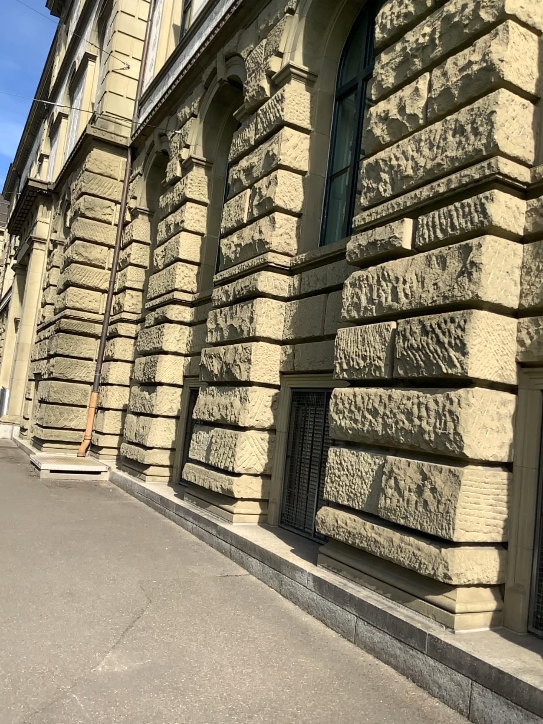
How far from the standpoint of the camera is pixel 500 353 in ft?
12.9

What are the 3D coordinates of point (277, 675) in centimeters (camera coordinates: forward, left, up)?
(352, -4, -188)

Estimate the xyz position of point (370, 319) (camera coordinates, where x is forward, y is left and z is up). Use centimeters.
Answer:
(482, -80, 28)

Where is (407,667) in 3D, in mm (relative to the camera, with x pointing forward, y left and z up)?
(3701, -841, -1927)

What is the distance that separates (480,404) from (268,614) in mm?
2162

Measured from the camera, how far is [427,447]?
4066 millimetres

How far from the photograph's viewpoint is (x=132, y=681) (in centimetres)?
329

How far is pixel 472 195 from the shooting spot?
4.24 m

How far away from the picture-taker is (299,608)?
179 inches

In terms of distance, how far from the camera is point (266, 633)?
4.09m

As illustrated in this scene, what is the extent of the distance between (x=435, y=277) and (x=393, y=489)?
5.05 ft

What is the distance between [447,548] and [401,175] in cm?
289

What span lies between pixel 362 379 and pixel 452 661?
2.09 meters

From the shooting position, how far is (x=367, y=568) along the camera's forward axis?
454 centimetres

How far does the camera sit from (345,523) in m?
4.79

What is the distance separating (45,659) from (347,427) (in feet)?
8.84

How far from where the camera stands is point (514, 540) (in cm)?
383
